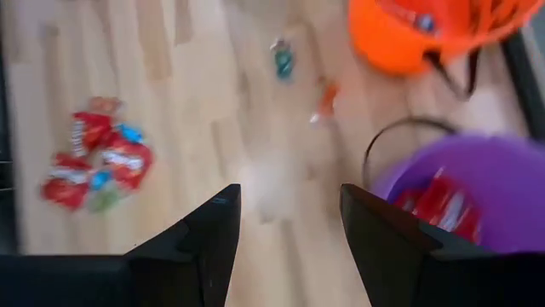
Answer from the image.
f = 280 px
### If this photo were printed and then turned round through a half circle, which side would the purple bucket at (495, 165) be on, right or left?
Left

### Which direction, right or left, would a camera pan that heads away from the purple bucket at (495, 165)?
Left

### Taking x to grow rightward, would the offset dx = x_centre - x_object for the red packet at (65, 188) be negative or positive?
Positive

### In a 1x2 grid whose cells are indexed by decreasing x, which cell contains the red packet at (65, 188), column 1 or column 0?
Column 1

